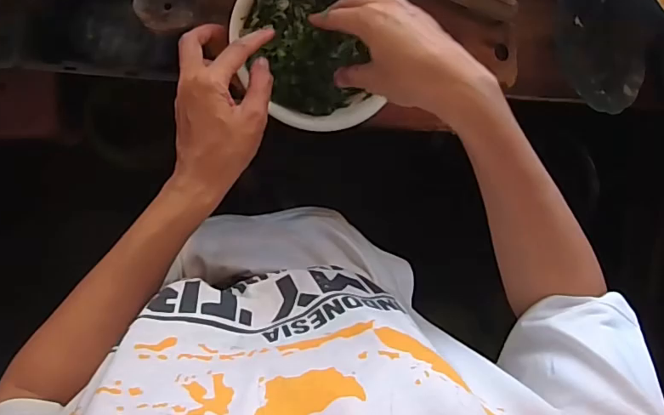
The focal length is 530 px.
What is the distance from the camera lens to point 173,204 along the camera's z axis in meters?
0.355

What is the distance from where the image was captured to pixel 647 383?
269 millimetres

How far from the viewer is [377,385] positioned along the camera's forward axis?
240 millimetres

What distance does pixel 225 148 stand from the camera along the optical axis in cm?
36.0

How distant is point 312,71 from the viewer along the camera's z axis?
17.53 inches

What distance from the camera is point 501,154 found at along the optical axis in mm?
334

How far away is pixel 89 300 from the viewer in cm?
34.5

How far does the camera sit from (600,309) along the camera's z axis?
340 millimetres
